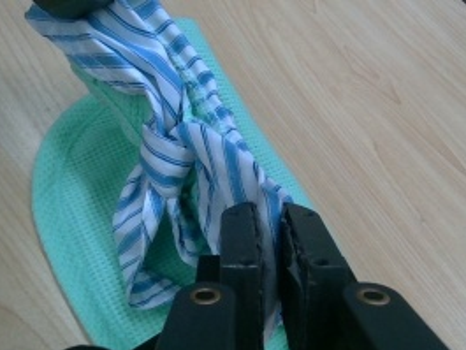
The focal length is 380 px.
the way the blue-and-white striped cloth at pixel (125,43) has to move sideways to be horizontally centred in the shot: right.
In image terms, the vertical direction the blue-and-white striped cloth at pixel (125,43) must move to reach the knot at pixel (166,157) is down.
